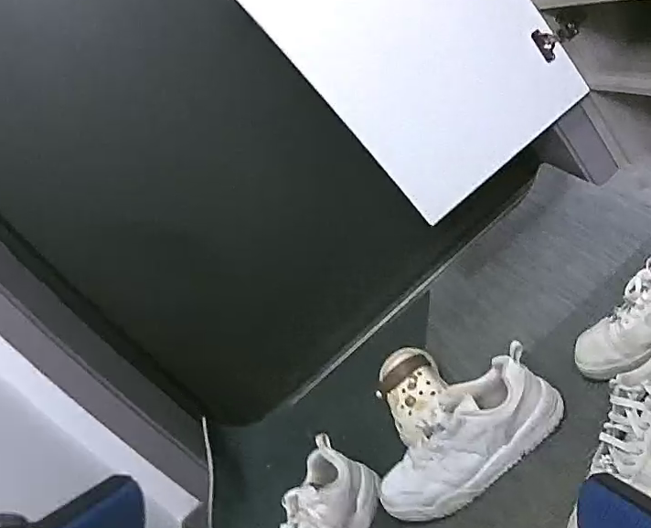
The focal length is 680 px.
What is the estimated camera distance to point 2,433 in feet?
3.254

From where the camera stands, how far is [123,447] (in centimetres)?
118.7

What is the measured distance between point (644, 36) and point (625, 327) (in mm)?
609

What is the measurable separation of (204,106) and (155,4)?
21.6cm

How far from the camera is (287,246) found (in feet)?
4.369

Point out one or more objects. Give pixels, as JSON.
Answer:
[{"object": "cream clog", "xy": [412, 393]}]

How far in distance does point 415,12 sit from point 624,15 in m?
0.403

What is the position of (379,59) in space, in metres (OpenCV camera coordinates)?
(0.086, -0.337, 1.086)

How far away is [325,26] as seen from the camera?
41.53 inches

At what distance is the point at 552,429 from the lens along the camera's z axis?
851 mm

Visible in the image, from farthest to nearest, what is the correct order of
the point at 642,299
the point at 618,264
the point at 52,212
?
the point at 52,212 > the point at 618,264 > the point at 642,299

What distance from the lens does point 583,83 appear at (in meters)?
1.143

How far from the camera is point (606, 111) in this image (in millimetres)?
1174

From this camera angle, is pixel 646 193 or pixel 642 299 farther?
pixel 646 193

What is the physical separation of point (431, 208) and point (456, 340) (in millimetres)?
235

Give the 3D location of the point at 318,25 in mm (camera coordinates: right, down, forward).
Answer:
(-14, -385, 1053)

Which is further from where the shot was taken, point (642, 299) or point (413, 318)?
point (413, 318)

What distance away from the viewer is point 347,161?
129.3cm
